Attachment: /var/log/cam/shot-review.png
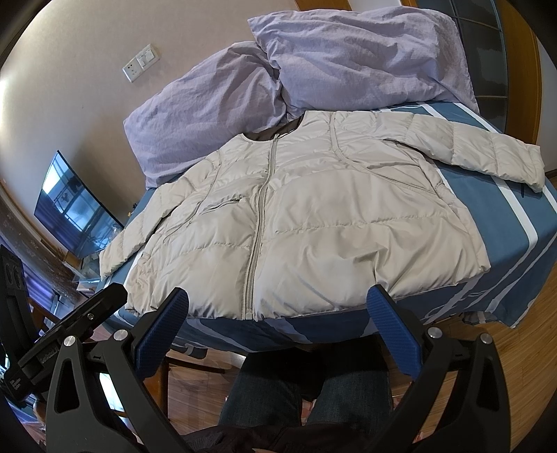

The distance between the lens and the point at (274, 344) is 26.3 centimeters.
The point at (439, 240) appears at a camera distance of 17.4 centimeters.
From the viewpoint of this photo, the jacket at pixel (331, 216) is 25.1 centimeters away.
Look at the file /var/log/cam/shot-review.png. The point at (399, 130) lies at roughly 31.4 centimeters from the camera.
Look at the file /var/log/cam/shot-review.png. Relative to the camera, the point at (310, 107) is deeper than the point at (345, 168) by 24.3 centimeters.
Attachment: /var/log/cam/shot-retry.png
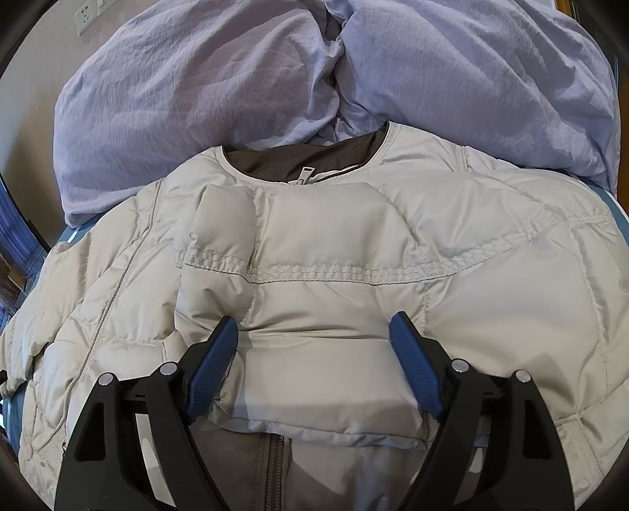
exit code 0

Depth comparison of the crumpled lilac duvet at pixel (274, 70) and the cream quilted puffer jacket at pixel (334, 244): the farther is the crumpled lilac duvet.
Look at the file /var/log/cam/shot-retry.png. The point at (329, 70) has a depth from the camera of 22.4 centimeters.
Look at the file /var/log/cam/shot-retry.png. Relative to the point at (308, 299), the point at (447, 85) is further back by 6.9 centimeters.
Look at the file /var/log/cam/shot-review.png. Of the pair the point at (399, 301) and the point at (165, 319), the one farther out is the point at (399, 301).
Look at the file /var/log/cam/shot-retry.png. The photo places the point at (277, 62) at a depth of 21.4 centimeters.
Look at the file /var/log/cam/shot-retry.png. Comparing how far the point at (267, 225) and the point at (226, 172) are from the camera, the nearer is the point at (267, 225).
